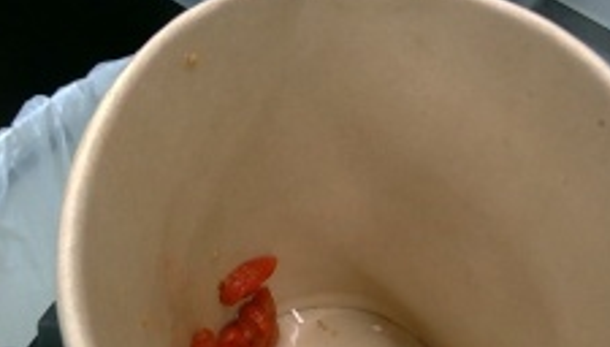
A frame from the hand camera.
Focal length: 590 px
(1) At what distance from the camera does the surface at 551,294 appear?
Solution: 100 millimetres.
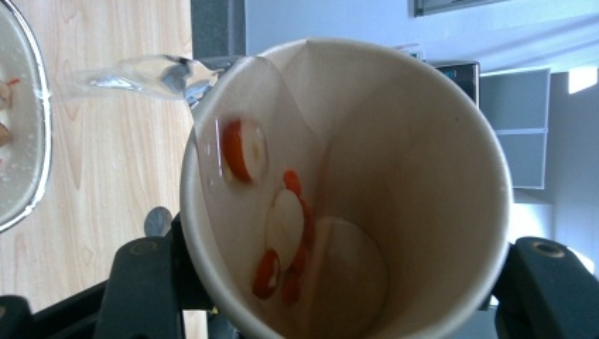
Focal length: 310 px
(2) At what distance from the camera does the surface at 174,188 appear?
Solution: 448 millimetres.
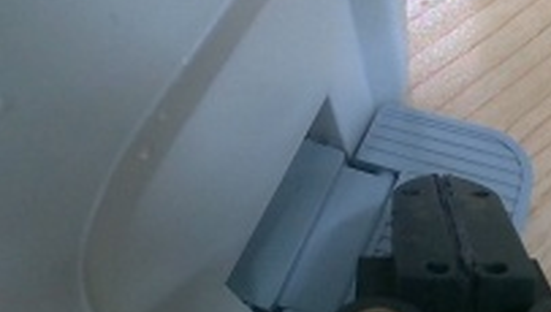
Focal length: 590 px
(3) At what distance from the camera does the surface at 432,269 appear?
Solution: 75 millimetres.
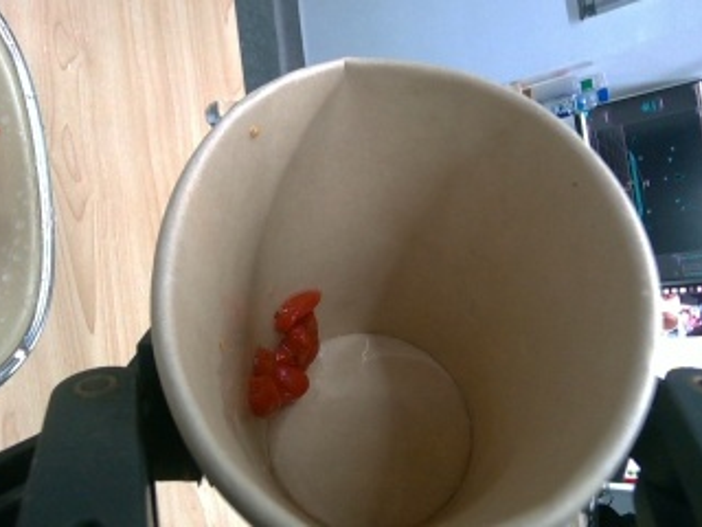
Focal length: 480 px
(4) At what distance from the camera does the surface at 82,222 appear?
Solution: 298 millimetres.
